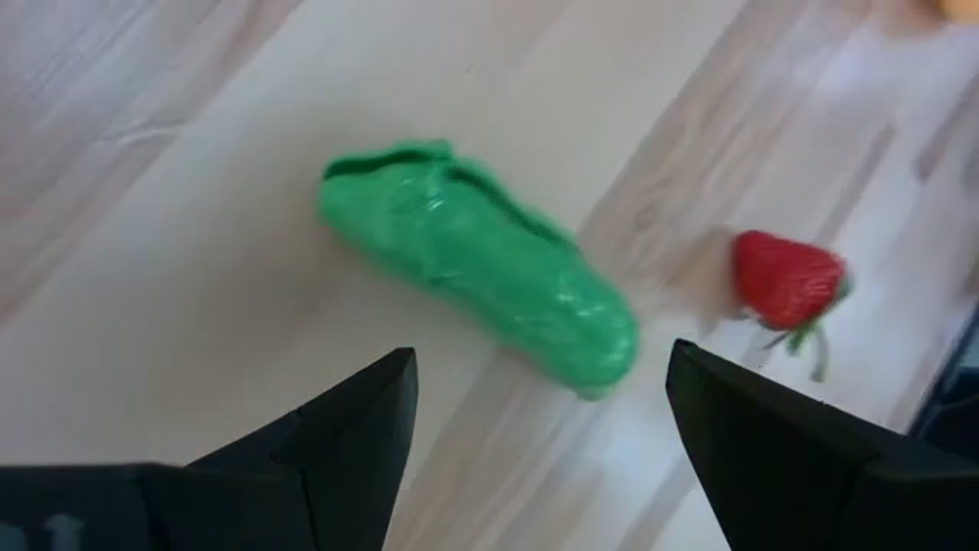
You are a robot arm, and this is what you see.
Q1. Compared with the left side of the image, does the right side show less or more of the strawberry at (788, 282)?
A1. more

Q2. Rotate the picture 90 degrees anticlockwise: which edge, bottom or top, is the strawberry at (788, 282) now closer to?
A2. top

